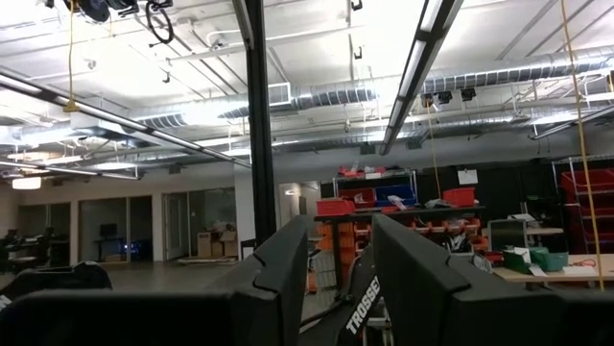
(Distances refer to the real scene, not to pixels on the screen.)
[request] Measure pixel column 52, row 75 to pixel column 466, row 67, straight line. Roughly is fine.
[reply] 473cm
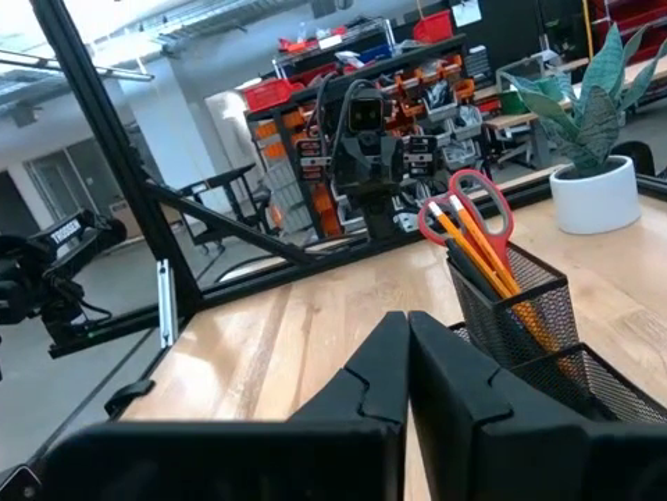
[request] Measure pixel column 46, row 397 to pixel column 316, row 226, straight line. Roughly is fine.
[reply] 203cm
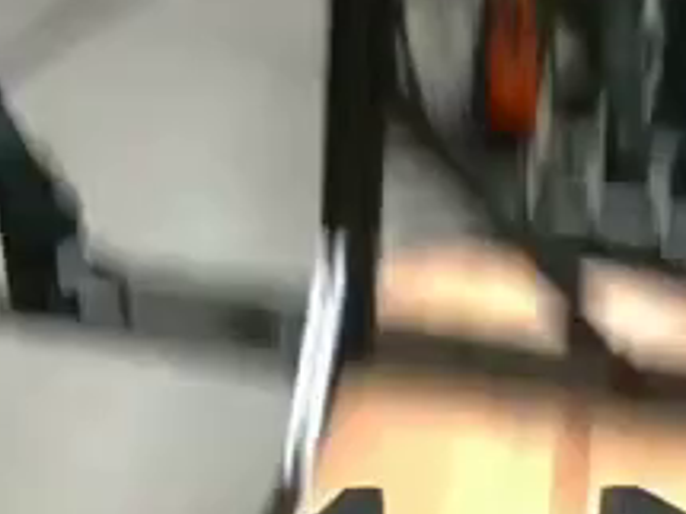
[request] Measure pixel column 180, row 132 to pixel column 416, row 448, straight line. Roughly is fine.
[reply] 249cm
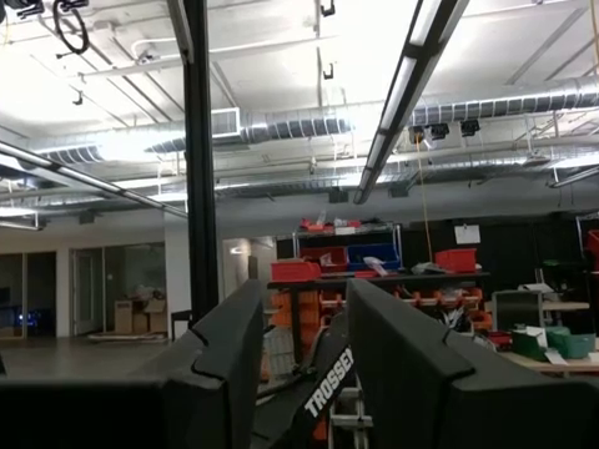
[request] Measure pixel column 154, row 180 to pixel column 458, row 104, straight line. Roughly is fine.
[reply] 350cm
